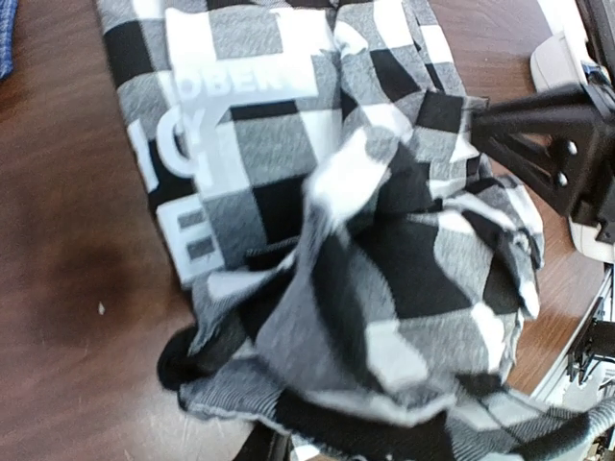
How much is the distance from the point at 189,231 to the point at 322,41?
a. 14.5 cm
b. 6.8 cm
a.
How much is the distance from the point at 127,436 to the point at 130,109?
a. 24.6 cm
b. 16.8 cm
b.
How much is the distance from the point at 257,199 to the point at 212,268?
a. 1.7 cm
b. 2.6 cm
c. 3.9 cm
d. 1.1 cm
c.
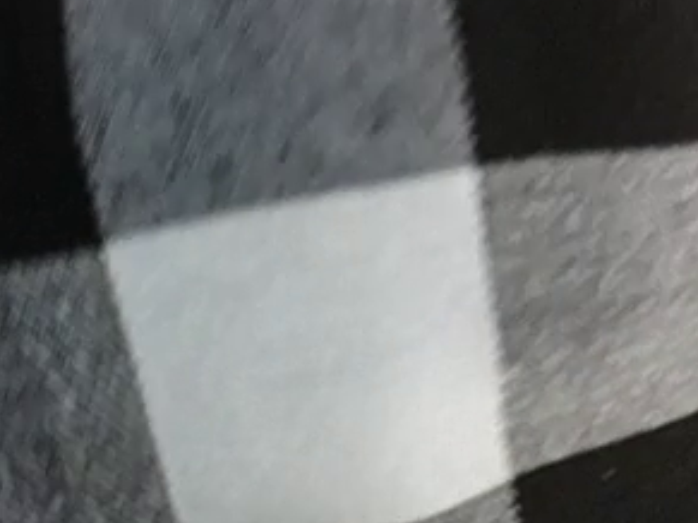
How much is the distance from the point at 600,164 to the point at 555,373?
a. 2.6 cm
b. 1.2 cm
a.
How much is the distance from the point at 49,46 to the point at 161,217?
1.9 cm
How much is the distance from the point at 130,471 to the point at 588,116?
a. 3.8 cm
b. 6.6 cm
b.
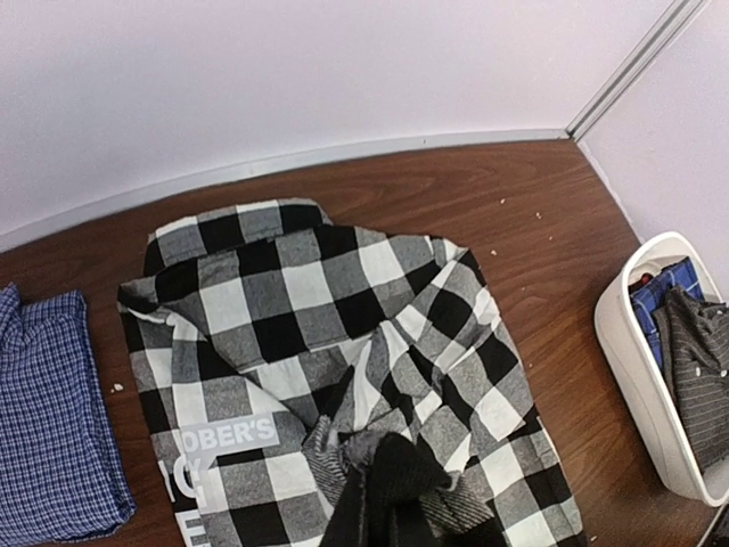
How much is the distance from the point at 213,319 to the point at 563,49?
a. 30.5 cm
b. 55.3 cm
b.
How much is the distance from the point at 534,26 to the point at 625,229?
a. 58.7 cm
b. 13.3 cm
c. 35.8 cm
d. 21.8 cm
c.
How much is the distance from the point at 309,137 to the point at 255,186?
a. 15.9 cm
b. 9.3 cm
b.
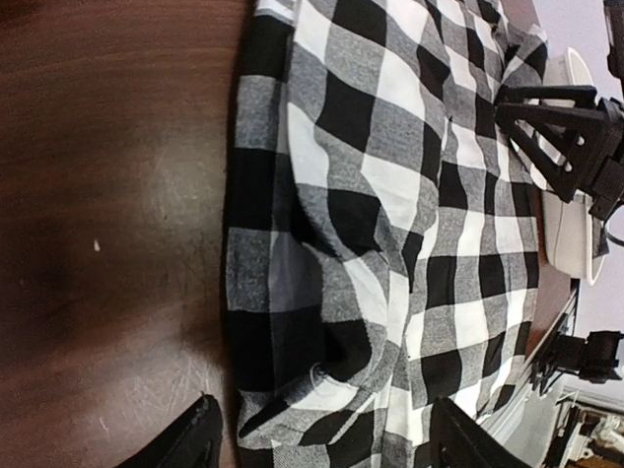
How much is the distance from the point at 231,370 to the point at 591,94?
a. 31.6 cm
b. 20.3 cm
a.
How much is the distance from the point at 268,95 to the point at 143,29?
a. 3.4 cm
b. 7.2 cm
b.
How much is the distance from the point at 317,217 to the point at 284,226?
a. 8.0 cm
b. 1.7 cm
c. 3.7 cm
b.
